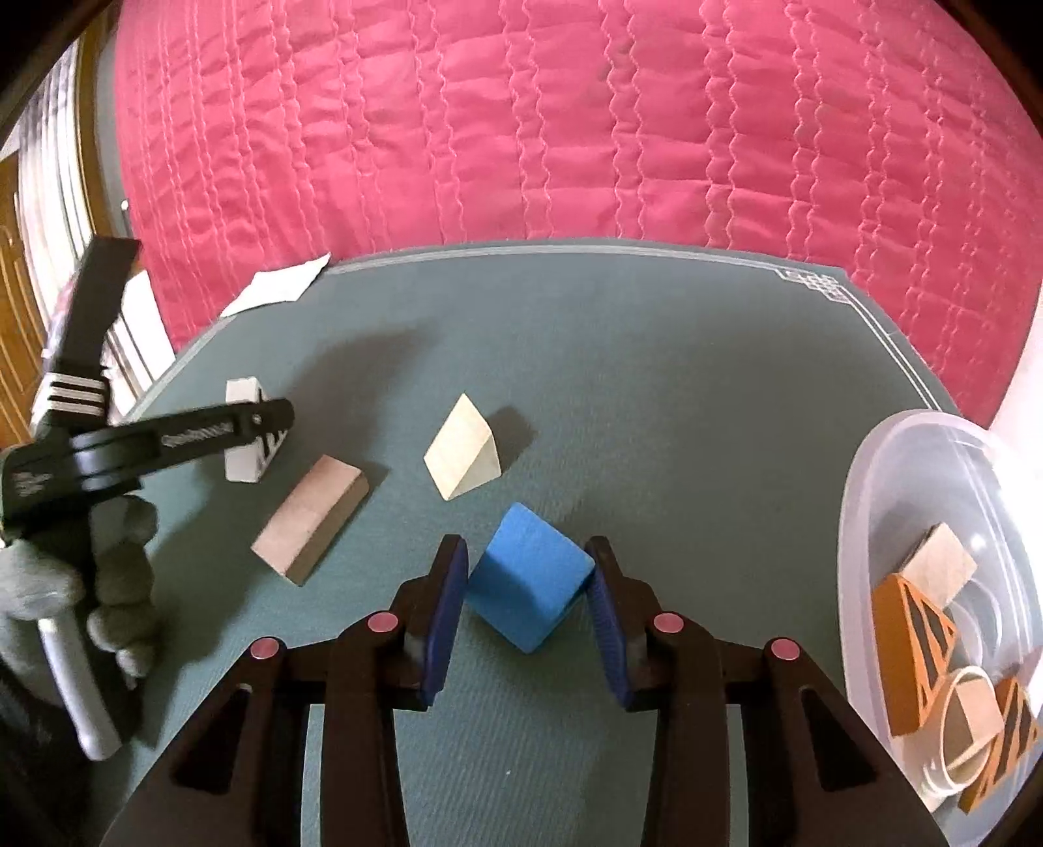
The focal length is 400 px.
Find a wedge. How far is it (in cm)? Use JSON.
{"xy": [465, 447], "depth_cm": 16.1}
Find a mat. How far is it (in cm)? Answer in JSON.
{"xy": [652, 364], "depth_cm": 22.7}
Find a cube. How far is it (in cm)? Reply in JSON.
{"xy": [532, 579], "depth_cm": 11.1}
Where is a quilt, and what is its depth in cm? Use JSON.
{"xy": [587, 131], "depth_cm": 31.7}
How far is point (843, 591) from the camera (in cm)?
8.7
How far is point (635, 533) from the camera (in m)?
0.15
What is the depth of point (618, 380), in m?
0.22
